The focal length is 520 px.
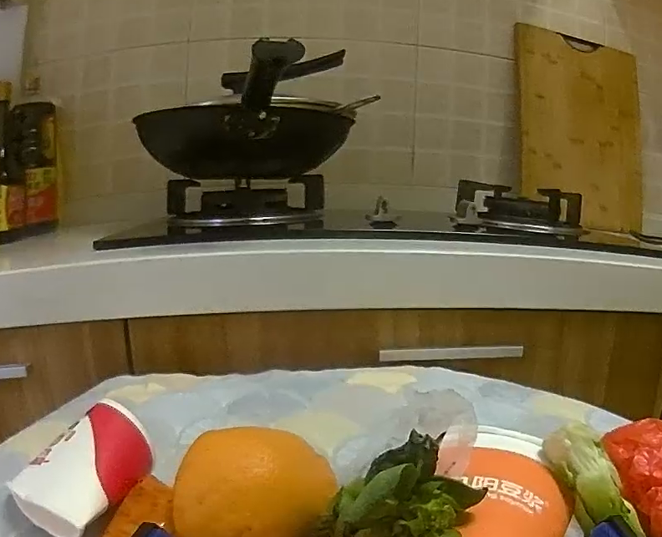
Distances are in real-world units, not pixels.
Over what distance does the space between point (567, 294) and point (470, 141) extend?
629 mm

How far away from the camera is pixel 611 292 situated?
46.9 cm

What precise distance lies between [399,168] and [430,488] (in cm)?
90.2

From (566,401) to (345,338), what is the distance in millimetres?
200

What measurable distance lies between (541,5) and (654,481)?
109.2 centimetres

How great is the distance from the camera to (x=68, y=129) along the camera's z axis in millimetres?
929

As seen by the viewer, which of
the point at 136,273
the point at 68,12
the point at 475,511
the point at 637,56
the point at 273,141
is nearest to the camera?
the point at 475,511

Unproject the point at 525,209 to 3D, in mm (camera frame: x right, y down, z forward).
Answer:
(286, -98, 734)

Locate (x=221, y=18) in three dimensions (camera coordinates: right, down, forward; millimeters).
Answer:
(-223, -509, 931)

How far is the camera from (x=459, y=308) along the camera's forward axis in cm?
46.3

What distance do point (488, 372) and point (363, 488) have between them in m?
0.335

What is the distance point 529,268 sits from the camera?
1.492 ft

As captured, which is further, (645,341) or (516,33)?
(516,33)

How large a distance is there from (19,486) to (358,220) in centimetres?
49.7

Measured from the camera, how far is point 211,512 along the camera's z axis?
191mm

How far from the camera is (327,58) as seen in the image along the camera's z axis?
693 mm

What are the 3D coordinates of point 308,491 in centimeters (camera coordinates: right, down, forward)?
(-1.1, 9.7, 21.1)

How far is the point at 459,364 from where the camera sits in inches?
18.45

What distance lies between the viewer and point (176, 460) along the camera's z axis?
0.291 m

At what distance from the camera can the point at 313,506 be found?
209 millimetres

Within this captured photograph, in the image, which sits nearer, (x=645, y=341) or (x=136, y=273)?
(x=136, y=273)

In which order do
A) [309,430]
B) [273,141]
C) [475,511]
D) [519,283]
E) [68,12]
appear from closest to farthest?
[475,511] < [309,430] < [519,283] < [273,141] < [68,12]

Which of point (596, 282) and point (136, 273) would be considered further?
point (596, 282)
